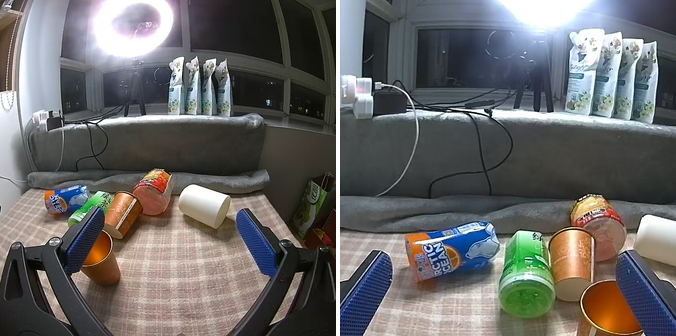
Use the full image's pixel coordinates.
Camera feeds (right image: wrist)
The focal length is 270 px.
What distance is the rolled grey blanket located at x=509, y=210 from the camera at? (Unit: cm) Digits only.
45.5

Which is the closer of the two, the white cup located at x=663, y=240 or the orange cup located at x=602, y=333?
orange cup

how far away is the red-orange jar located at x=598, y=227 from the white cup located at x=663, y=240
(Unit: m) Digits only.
0.115

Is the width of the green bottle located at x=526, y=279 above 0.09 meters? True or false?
False

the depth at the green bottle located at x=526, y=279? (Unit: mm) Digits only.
268

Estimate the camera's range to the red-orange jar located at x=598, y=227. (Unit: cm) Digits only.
36.9

